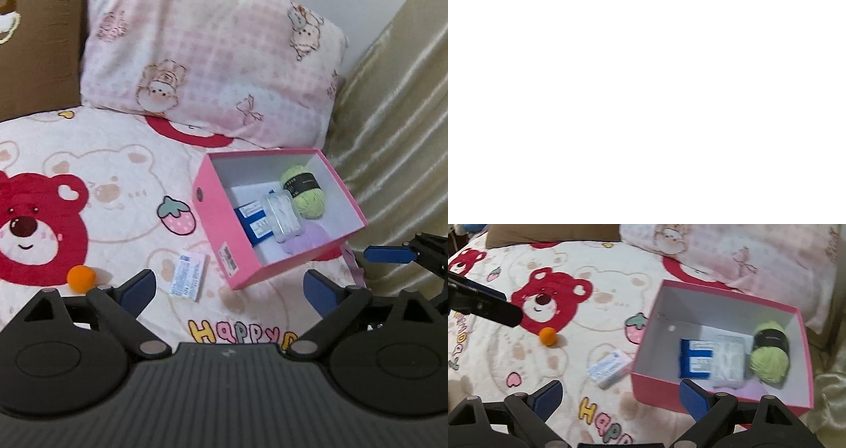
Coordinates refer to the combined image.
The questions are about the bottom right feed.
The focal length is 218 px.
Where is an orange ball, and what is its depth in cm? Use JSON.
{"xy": [547, 336], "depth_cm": 44.4}
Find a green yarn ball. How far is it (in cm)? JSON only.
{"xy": [769, 354], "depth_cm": 30.8}
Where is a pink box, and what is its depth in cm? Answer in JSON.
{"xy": [656, 392], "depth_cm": 30.7}
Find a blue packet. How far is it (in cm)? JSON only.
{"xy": [696, 362], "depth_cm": 37.5}
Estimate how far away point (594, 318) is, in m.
0.496
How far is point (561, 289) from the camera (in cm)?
56.4
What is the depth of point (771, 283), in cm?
40.6
